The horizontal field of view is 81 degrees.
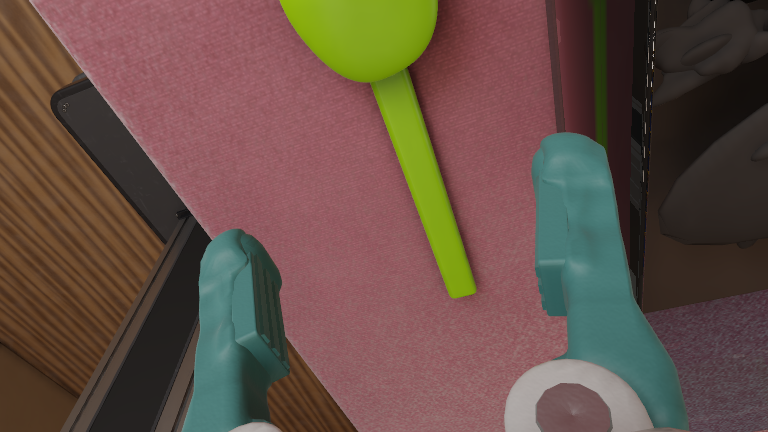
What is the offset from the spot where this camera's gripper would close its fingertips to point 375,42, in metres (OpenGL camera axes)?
(-0.008, 0.097, -0.131)

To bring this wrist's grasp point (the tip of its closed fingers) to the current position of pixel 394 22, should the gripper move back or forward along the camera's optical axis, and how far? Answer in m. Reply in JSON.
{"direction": "forward", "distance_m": 0.124}

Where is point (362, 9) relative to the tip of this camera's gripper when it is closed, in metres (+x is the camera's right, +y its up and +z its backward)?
(-0.014, 0.110, -0.119)

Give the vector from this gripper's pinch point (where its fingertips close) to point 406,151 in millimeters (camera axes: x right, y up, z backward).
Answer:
(13, 46, -199)

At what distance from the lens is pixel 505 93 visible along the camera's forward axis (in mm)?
308

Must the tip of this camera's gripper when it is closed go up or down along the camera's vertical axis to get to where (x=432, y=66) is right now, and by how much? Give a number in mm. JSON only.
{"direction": "up", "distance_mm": 98}

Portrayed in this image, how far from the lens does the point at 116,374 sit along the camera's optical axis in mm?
661

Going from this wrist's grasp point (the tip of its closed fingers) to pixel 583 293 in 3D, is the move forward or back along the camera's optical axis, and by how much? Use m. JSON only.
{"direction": "back", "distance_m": 0.047}

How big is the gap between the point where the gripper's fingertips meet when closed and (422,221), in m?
0.241

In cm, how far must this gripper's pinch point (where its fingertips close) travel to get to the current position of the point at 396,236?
26.1

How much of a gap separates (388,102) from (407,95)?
1.3cm

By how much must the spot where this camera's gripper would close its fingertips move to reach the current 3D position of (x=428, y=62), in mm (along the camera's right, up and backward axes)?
(26, 100, -172)

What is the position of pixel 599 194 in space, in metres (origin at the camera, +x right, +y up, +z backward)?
(0.044, 0.004, -0.093)

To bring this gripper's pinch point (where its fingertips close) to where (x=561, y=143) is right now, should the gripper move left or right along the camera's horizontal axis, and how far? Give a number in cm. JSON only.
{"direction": "right", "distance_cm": 3.7}

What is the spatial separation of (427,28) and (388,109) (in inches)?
2.54

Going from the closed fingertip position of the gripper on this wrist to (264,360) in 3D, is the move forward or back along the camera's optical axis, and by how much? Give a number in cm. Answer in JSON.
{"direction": "back", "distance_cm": 2.5}

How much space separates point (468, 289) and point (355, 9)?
25.8cm

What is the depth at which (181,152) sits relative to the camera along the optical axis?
13.07 inches

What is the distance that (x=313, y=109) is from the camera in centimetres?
31.3

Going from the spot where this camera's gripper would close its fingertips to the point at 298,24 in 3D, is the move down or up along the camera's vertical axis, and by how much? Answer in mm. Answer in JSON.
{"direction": "up", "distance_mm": 107}
